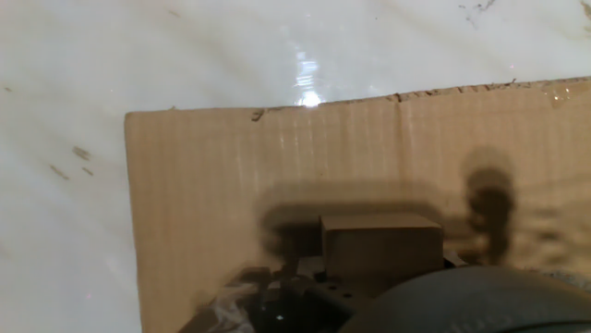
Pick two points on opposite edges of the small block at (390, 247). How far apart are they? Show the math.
Actual size ~ 4.5 cm
Edge pixels: (323, 250), (442, 246)
Apparent size = sqrt((442 - 323)**2 + (250 - 246)**2) = 119 px
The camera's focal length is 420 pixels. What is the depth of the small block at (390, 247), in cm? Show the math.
Distance = focal length * actual size / apparent size = 420 * 4.5 / 119 = 15.9 cm
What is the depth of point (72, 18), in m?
0.233
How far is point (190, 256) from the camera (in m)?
0.226
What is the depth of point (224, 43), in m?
0.233
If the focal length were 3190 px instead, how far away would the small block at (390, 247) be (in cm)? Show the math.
Distance = focal length * actual size / apparent size = 3190 * 4.5 / 119 = 120.6 cm
